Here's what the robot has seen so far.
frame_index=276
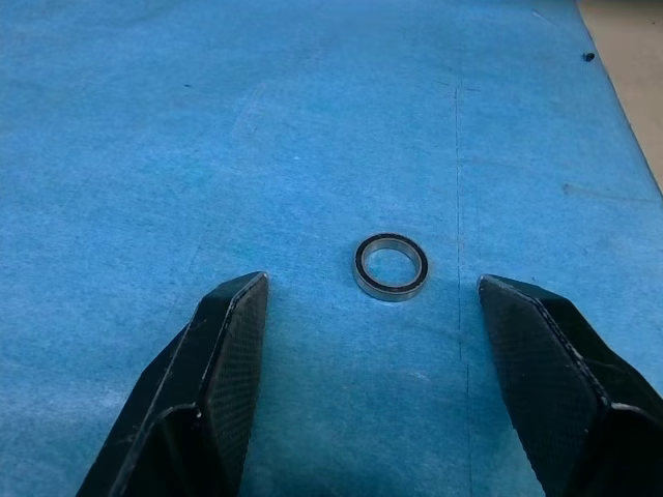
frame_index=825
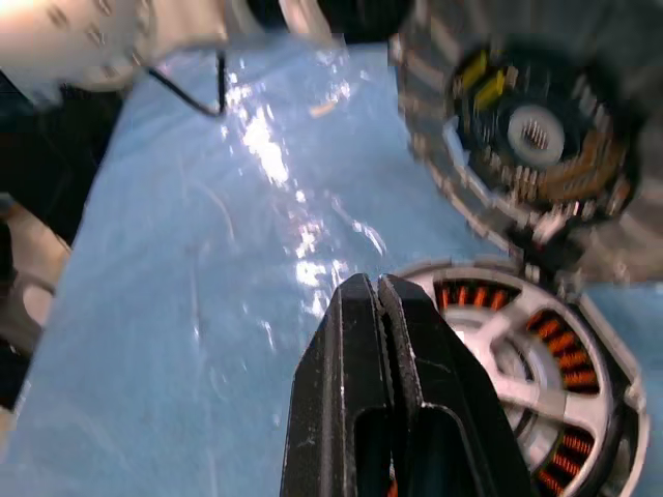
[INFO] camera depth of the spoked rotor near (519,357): 12.4 centimeters
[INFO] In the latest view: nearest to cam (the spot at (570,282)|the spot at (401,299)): the spot at (401,299)
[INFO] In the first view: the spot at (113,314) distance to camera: 10.1 centimeters
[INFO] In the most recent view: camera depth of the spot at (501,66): 9.4 centimeters
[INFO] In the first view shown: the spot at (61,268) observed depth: 10.8 centimeters
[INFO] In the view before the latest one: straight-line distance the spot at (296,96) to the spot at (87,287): 10.5 centimeters
